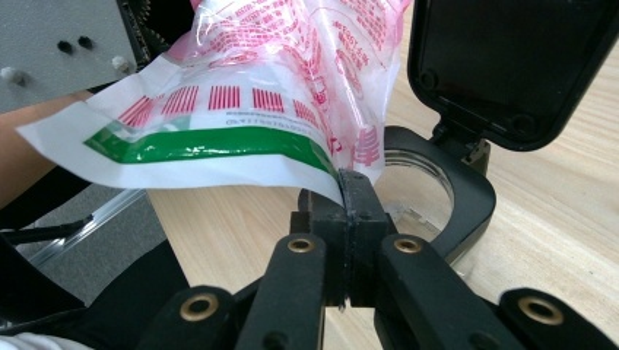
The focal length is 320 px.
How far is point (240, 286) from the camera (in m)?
0.233
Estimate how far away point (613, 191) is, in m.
0.195
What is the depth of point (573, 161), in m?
0.214
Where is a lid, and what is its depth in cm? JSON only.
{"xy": [508, 54], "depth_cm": 11.6}
